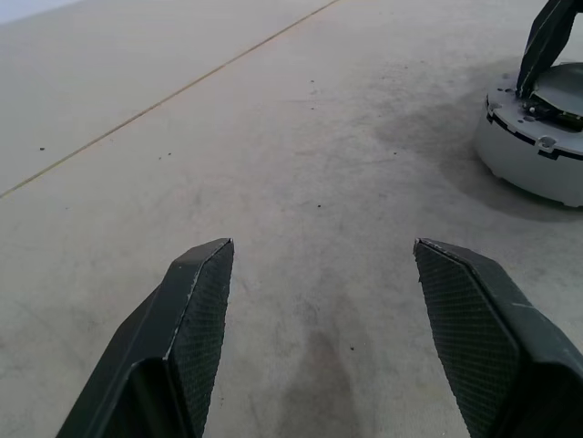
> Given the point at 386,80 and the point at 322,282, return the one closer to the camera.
the point at 322,282
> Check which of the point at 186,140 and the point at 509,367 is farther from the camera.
the point at 186,140
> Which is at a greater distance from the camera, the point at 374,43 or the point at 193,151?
the point at 374,43
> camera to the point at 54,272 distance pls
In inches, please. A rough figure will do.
6 inches
